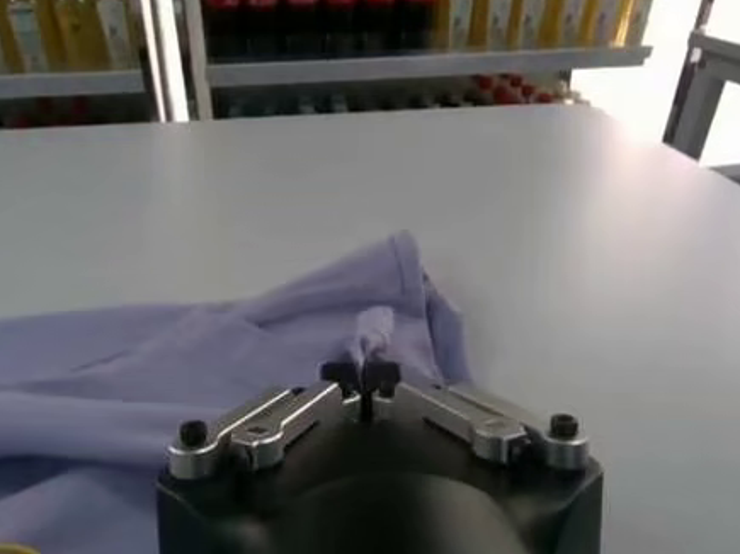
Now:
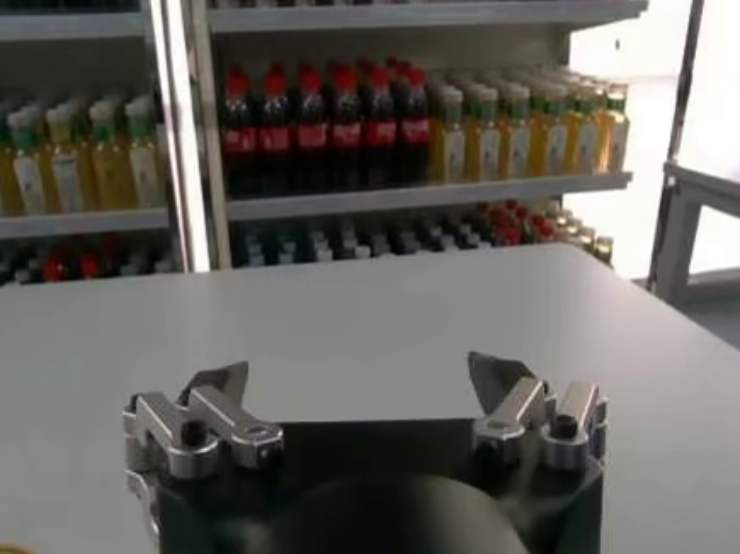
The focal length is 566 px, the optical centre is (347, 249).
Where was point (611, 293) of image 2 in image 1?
[637, 153]
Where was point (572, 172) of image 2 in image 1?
[586, 44]
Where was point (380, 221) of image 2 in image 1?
[374, 96]
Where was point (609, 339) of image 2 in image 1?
[636, 198]
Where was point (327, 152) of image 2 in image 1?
[319, 10]
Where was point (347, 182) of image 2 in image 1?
[341, 47]
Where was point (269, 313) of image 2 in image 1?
[249, 165]
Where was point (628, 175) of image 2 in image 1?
[647, 50]
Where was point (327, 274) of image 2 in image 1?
[320, 127]
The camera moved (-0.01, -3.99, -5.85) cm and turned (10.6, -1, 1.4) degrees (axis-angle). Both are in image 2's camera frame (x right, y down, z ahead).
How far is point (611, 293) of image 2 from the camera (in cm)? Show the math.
Match in image 1: (637, 153)
Lens distortion: small
With the camera's turn undone = (637, 153) rotated by (-10.6, 1, -1.4) degrees = (644, 251)
Disparity in y = 251 − 293 = -42 px
Pixels from centre = 251 − 249 = 2 px
Depth = (focal length × move down − pixels from centre × move ahead) ÷ disparity = (566 × (-3.99) − 2 × (-5.85)) ÷ (-42) = (-2258.34 − (-11.7)) ÷ (-42) = -2246.64 ÷ (-42) = 53.5 cm
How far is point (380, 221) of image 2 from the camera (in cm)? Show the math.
Match in image 1: (374, 96)
Lens distortion: small
With the camera's turn undone = (374, 96) rotated by (-10.6, 1, -1.4) degrees = (381, 203)
Disparity in y = 203 − 221 = -18 px
Pixels from centre = 203 − 249 = -46 px
Depth = (focal length × move down − pixels from centre × move ahead) ÷ disparity = (566 × (-3.99) − (-46) × (-5.85)) ÷ (-18) = (-2258.34 − 269.1) ÷ (-18) = -2527.44 ÷ (-18) = 140.4 cm
